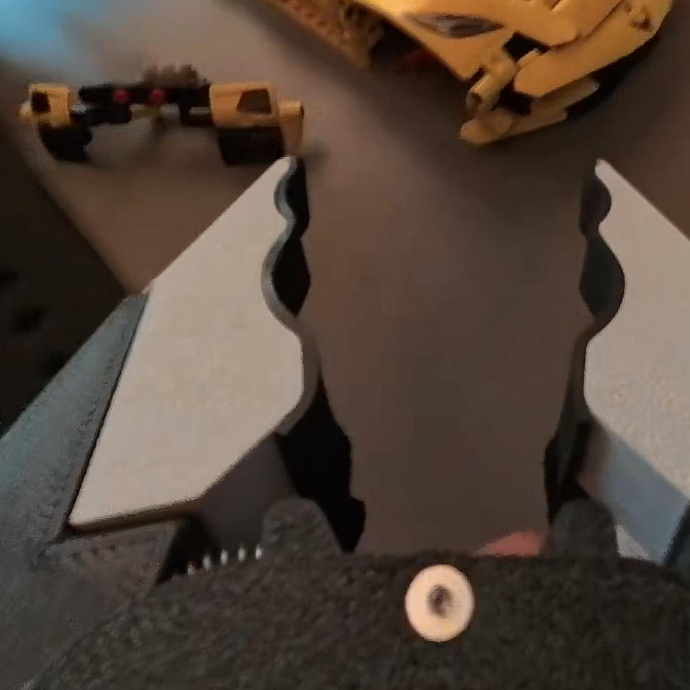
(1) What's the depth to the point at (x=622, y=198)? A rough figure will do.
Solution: approx. 0.10 m
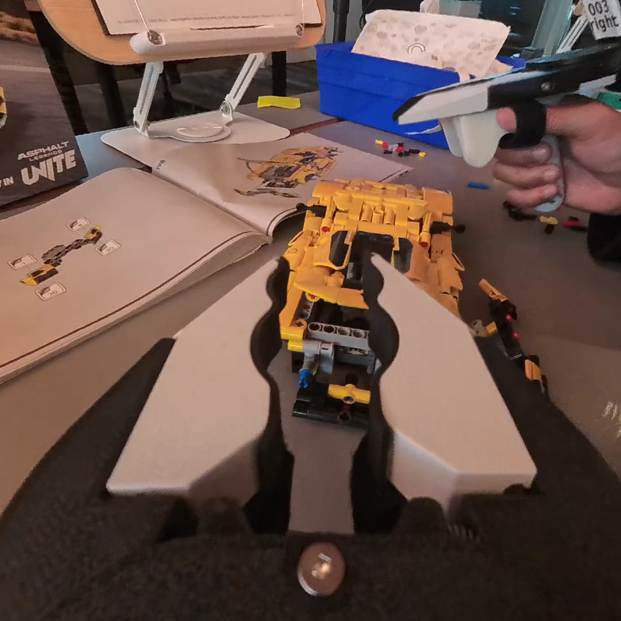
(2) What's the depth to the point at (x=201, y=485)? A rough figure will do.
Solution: approx. 0.07 m
